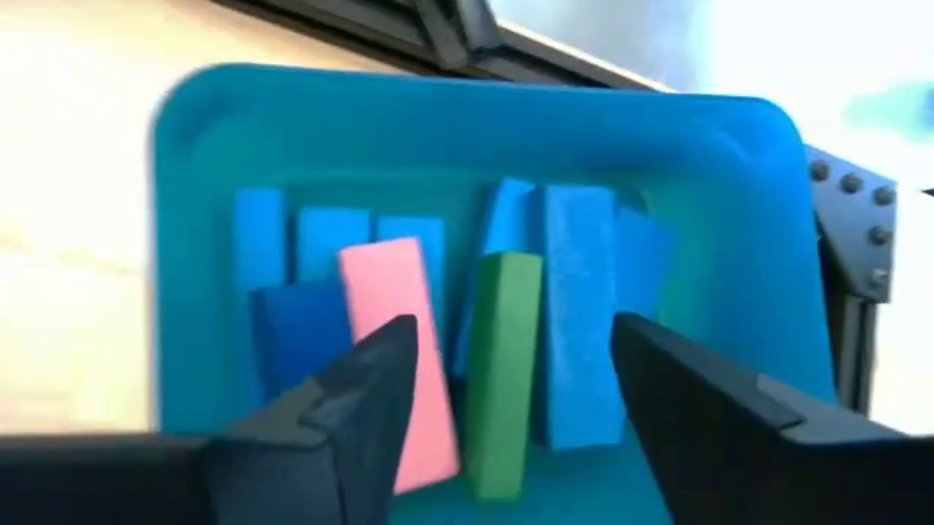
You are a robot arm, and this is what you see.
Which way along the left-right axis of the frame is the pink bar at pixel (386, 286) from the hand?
Left
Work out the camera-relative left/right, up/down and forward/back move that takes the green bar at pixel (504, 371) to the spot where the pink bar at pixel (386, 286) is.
3.7 cm left, 2.6 cm up, 0.1 cm forward
